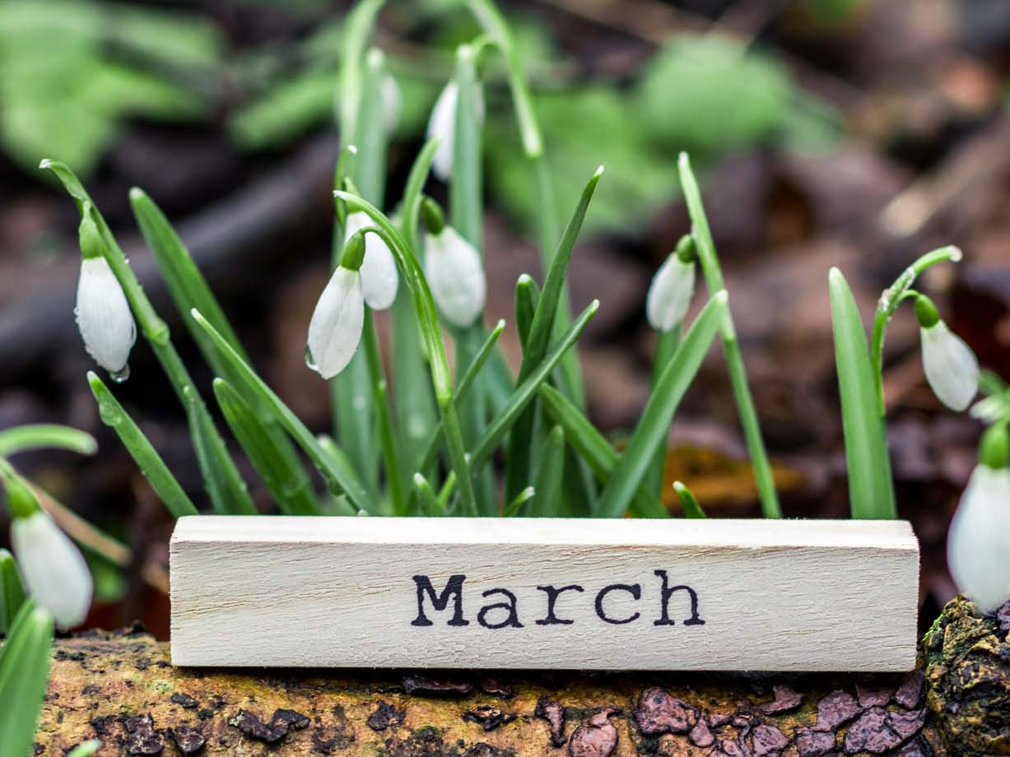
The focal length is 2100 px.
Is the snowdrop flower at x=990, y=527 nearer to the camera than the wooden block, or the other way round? snowdrop flower
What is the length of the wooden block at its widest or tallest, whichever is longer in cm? 10.8
